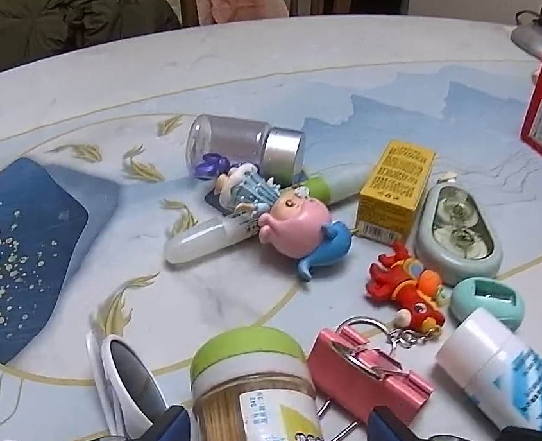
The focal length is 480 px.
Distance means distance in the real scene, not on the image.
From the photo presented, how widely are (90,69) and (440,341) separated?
1.422ft

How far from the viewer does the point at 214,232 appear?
25.4 centimetres

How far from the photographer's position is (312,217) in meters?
0.240

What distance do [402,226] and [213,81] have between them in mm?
256

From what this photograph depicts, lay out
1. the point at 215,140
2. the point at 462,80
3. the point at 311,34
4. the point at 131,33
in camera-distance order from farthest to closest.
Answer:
1. the point at 131,33
2. the point at 311,34
3. the point at 462,80
4. the point at 215,140

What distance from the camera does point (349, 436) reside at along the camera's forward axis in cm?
18.2

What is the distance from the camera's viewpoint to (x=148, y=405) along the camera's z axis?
0.175 m

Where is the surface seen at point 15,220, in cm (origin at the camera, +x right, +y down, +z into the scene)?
(-16.6, -0.5, 28.3)

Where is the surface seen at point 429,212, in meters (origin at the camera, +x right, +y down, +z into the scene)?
(0.093, -0.006, 0.273)

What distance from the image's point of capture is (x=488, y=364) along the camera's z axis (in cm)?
17.8

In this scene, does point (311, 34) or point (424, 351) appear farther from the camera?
point (311, 34)

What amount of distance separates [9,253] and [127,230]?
0.076 meters

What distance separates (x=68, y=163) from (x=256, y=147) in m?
0.146

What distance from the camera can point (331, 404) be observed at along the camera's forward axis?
0.194 meters

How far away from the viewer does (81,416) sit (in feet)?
0.603

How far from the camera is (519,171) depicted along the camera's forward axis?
1.150 feet

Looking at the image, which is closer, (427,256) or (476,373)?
(476,373)

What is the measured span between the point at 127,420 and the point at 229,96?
0.316 m

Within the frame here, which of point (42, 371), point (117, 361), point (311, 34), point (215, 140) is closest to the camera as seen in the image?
point (117, 361)

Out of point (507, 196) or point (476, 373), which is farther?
point (507, 196)

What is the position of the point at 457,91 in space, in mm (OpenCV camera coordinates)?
(190, -139, 462)

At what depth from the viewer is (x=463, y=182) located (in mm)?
330

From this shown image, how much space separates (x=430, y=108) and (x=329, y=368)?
0.310 meters
